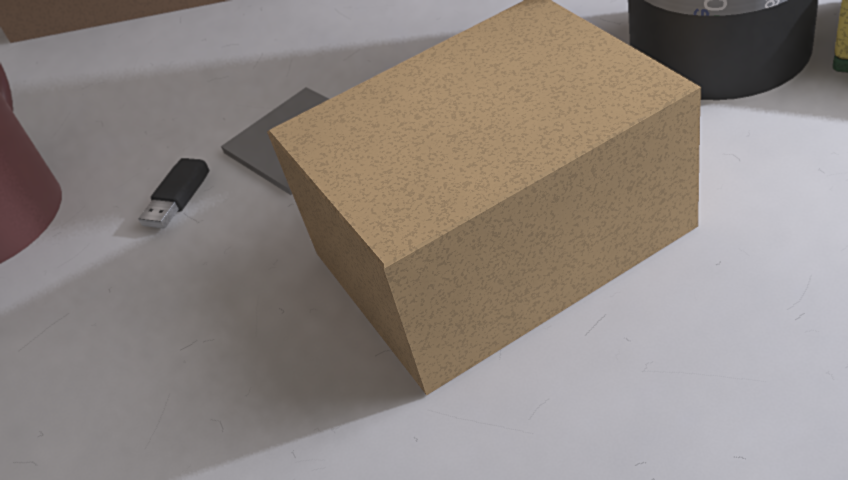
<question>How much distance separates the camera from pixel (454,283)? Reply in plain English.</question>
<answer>I'd say 10.6 inches.</answer>
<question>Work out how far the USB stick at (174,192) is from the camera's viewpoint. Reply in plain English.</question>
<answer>I'd say 15.1 inches.</answer>
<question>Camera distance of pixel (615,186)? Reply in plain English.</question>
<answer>Around 11.2 inches.</answer>
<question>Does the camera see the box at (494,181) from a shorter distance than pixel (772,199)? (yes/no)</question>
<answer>Yes.</answer>
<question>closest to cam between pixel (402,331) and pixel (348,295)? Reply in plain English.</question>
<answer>Pixel (402,331), by the look of it.</answer>
